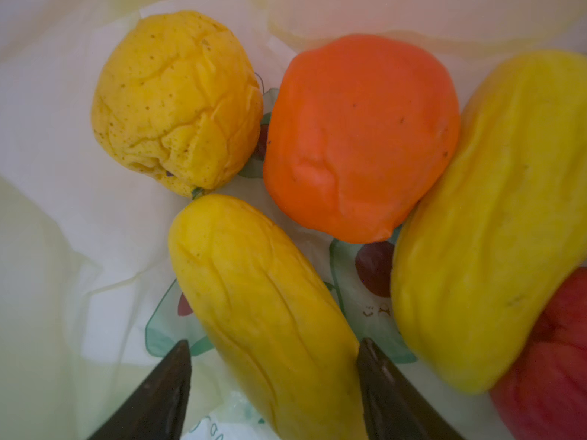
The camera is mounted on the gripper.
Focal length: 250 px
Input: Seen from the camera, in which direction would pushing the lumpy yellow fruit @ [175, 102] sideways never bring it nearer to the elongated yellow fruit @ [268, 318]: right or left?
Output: Left
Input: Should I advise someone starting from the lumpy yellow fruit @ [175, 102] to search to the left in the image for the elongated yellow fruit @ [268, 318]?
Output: No
